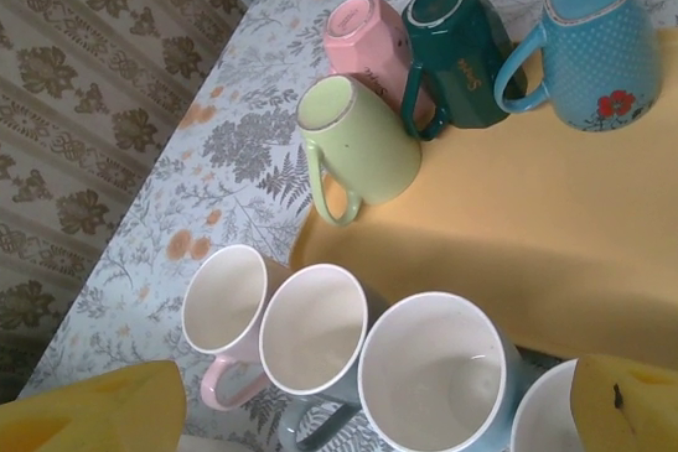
Panning which way, right or left, would carry the red flower at (616, 104) out of view before it ever reaches the centre?
Answer: left
Scanning this photo from top to bottom, which of the white mug at (548, 434) or the red flower at (616, 104) do you reach last?
Answer: the white mug
In a coordinate system for this image where y increases upward, would the red flower at (616, 104) get a lower y value than the white mug at (548, 434)?
Answer: no
